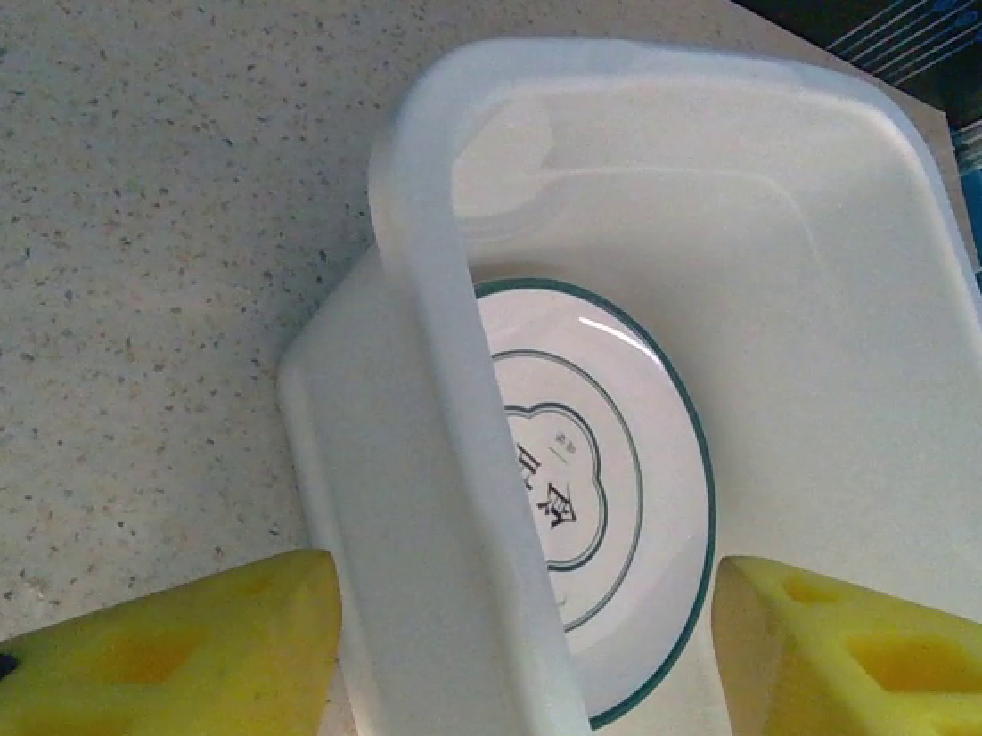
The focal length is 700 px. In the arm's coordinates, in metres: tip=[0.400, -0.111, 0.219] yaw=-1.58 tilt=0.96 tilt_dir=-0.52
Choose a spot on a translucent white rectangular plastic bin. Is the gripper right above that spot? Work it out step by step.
Translucent white rectangular plastic bin: pixel (754, 204)
Spot straight below the gripper: (209, 571)
Offset right in the picture ≈ 0.167 m
Offset up in the picture ≈ 0.148 m
Picture right, in the arm's axes = (cos(yaw), sin(yaw)) = (cos(-1.58), sin(-1.58)) = (-0.009, -1.000)
Picture up, in the arm's axes = (-sin(yaw), cos(yaw)) = (1.000, -0.009)
Move = offset right * picture right + offset up * picture up = 0.167 * (-0.009, -1.000) + 0.148 * (1.000, -0.009) = (0.146, -0.168) m
Target = tip + move = (0.400, -0.111) + (0.146, -0.168) = (0.546, -0.279) m
Length of the move = sqrt(0.146^2 + (-0.168)^2) = 0.223 m
Lined up (within 0.02 m)? 0.223 >= 0.02, so no
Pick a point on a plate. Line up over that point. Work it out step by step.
Plate: pixel (612, 458)
Spot straight below the gripper: (209, 571)
Offset right in the picture ≈ 0.158 m
Offset up in the picture ≈ 0.051 m
Picture right, in the arm's axes = (cos(yaw), sin(yaw)) = (cos(-1.58), sin(-1.58)) = (-0.009, -1.000)
Picture up, in the arm's axes = (-sin(yaw), cos(yaw)) = (1.000, -0.009)
Move = offset right * picture right + offset up * picture up = 0.158 * (-0.009, -1.000) + 0.051 * (1.000, -0.009) = (0.050, -0.158) m
Target = tip + move = (0.400, -0.111) + (0.050, -0.158) = (0.450, -0.269) m
Length of the move = sqrt(0.050^2 + (-0.158)^2) = 0.166 m
Lined up before moving (within 0.02 m)? 0.166 >= 0.02, so no
